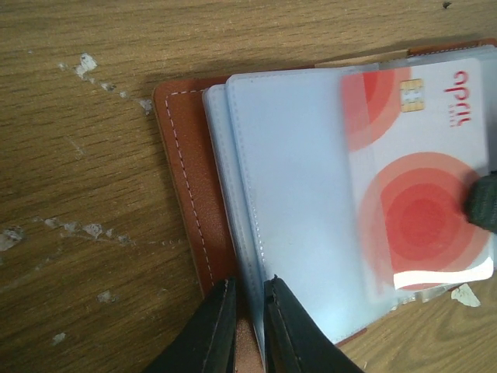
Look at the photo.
fingertips to the brown card holder seen at <180, 113> under 1 inch?
no
